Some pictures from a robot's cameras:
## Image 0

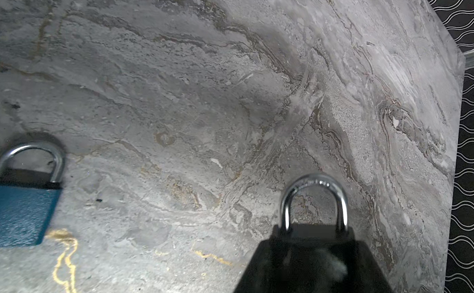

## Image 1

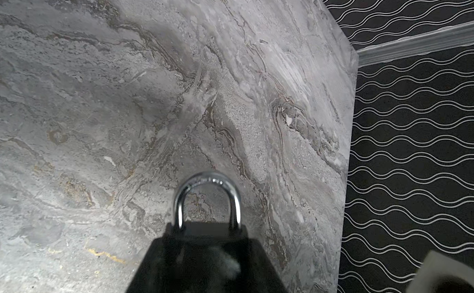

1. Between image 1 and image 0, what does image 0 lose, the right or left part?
right
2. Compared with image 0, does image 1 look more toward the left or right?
right
